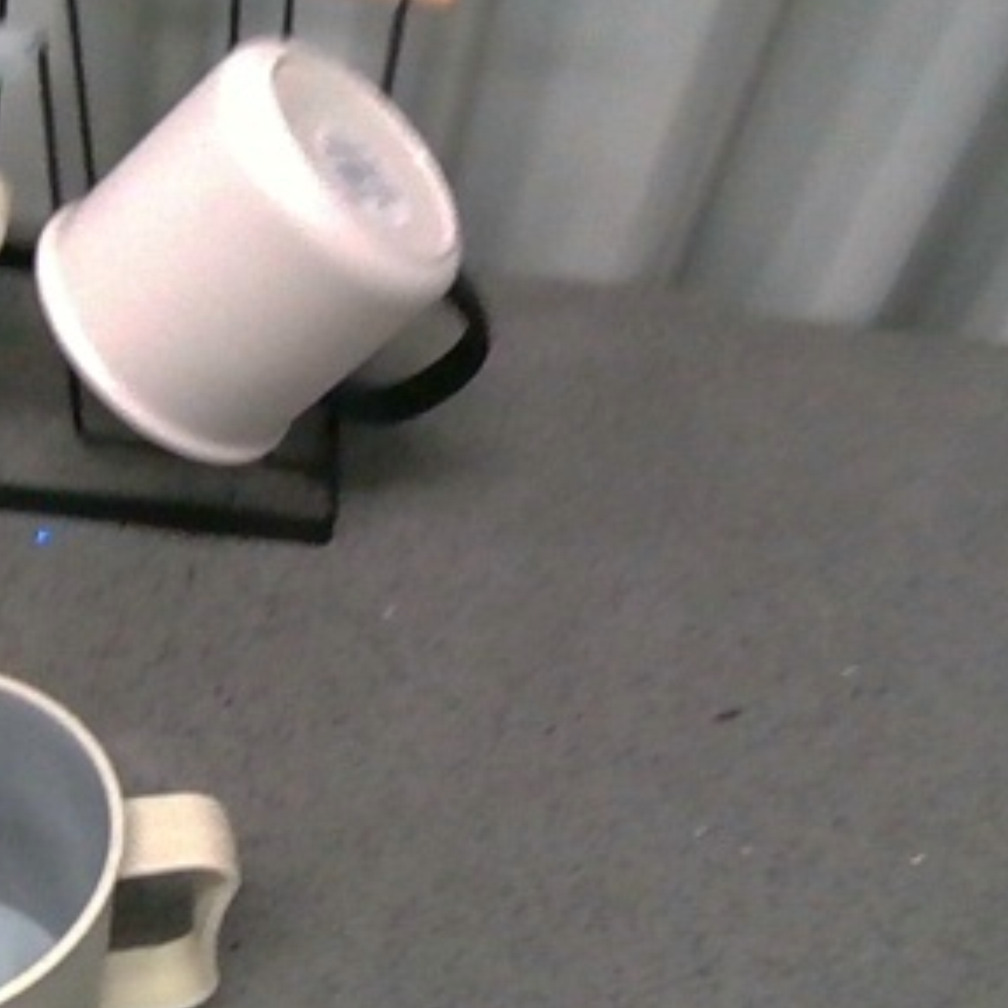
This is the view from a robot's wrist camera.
The true length of the small white cup at (271,229), not its pixel size, is 120 millimeters.
The width of the small white cup at (271,229) is 85 millimeters.
